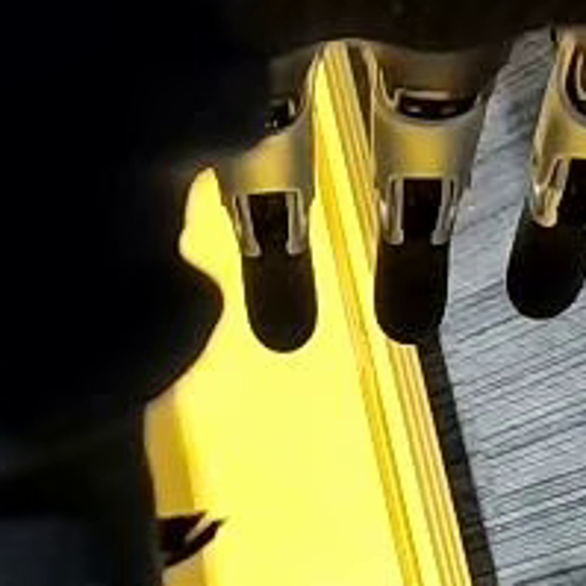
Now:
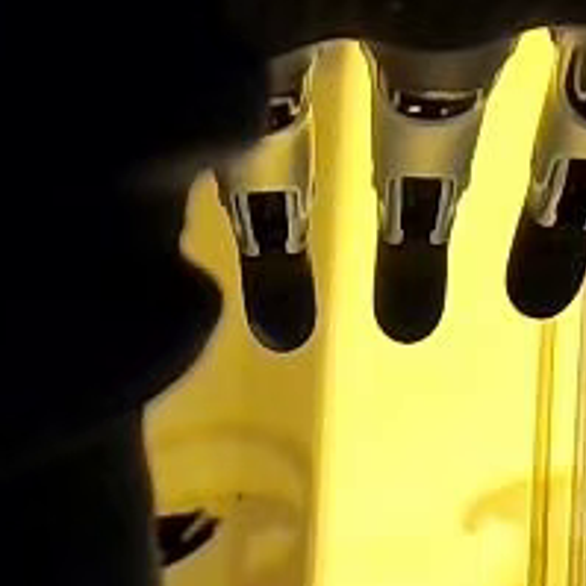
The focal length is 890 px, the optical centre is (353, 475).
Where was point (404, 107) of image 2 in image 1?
on the gripper
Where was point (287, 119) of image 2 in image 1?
on the gripper
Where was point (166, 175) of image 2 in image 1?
on the gripper
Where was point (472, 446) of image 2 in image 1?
out of view
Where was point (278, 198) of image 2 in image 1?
on the gripper
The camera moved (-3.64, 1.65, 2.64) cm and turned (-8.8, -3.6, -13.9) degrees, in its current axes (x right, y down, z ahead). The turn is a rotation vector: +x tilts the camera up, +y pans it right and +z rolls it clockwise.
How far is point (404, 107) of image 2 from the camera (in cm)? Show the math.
Match in image 1: it moves with the camera, so can't triangulate
Estimated depth ≈ 12.2 cm
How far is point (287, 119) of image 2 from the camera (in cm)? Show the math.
Match in image 1: it moves with the camera, so can't triangulate
Estimated depth ≈ 12.1 cm
